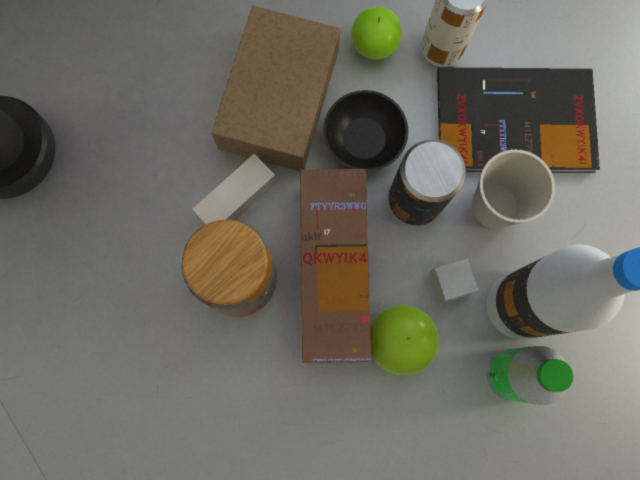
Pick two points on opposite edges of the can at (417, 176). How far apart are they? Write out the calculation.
True span ≈ 6.1 cm
Edge pixels: (401, 163), (449, 201)
Span in pixels = √((449 - 401)² + (201 - 163)²) = 61 px
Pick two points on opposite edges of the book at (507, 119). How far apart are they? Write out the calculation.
True span ≈ 18.8 cm
Edge pixels: (438, 119), (595, 120)
Span in pixels = √((595 - 438)² + (120 - 119)²) = 157 px
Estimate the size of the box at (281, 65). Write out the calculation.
True span ≈ 16.6 cm
Edge pixels: (256, 155), (296, 17)
Span in pixels = √((296 - 256)² + (155 - 17)²) = 144 px
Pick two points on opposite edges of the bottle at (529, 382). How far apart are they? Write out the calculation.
True span ≈ 5.4 cm
Edge pixels: (529, 347), (529, 403)
Span in pixels = 403 - 347 = 56 px
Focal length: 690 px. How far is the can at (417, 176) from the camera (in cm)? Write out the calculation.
Distance from the camera = focal length × true span / span in pixels = 690 × 6.1 / 61 = 69.0 cm
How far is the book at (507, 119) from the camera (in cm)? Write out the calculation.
Distance from the camera = focal length × true span / span in pixels = 690 × 18.8 / 157 = 82.6 cm
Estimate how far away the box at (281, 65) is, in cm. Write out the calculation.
Distance from the camera = focal length × true span / span in pixels = 690 × 16.6 / 144 = 79.5 cm
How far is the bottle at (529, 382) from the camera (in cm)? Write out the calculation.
Distance from the camera = focal length × true span / span in pixels = 690 × 5.4 / 56 = 66.5 cm
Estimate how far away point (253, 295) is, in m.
0.677
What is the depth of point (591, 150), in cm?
81.3
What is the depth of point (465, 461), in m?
0.758
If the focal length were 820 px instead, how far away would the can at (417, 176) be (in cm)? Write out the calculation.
Distance from the camera = focal length × true span / span in pixels = 820 × 6.1 / 61 = 82.0 cm
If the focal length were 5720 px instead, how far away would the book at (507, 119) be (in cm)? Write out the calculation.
Distance from the camera = focal length × true span / span in pixels = 5720 × 18.8 / 157 = 684.9 cm
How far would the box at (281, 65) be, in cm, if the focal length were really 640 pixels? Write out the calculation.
Distance from the camera = focal length × true span / span in pixels = 640 × 16.6 / 144 = 73.8 cm
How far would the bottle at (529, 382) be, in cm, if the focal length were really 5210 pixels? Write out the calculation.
Distance from the camera = focal length × true span / span in pixels = 5210 × 5.4 / 56 = 502.4 cm
